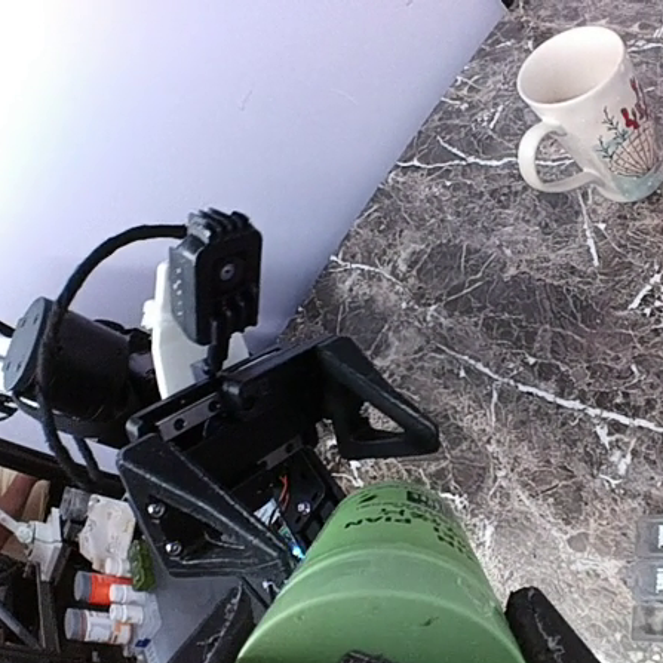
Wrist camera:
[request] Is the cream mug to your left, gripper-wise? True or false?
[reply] False
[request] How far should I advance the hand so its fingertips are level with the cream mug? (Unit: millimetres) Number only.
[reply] 307
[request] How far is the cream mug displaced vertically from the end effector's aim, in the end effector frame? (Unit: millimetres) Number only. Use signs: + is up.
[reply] 99
